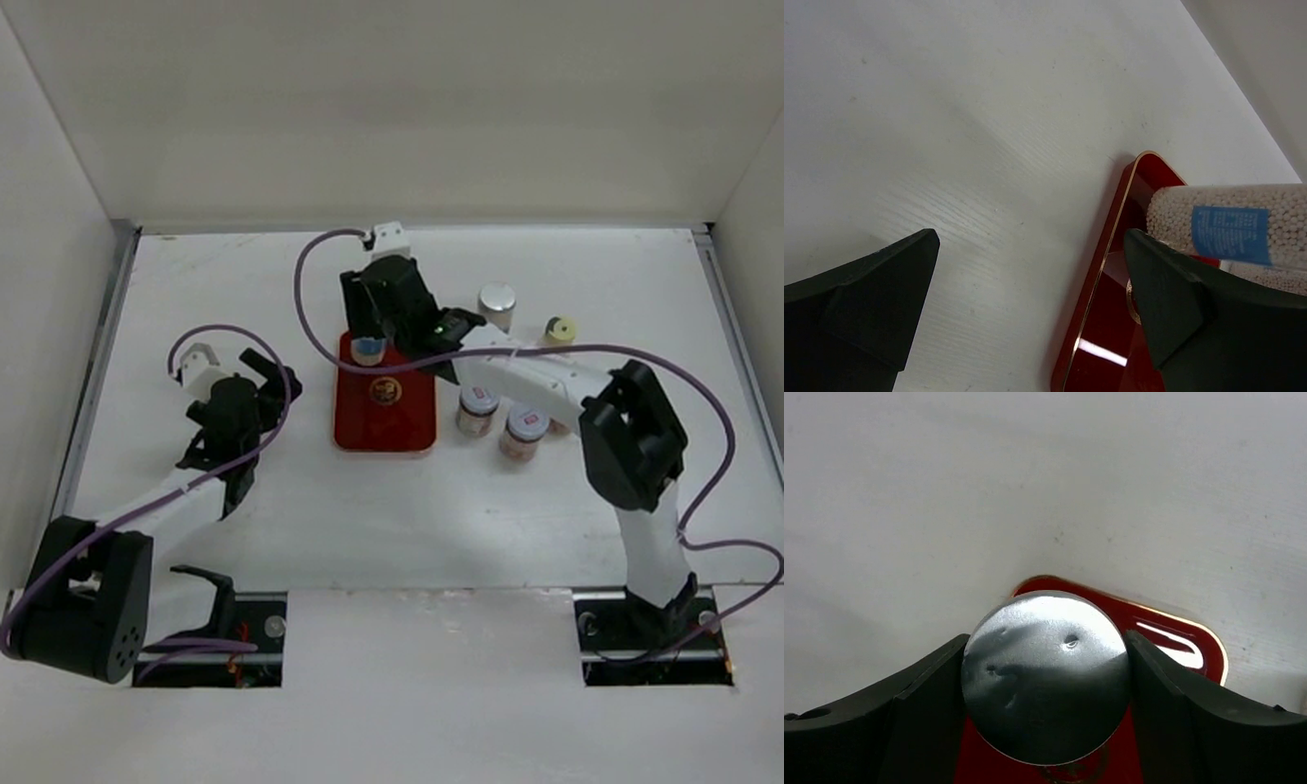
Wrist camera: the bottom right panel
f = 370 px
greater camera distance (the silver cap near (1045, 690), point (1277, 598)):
point (1277, 598)
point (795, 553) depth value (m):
0.348
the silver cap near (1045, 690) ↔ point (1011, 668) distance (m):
0.013
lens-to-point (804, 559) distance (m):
0.345
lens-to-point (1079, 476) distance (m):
0.328
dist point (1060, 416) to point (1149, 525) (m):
0.134
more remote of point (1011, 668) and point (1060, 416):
point (1060, 416)
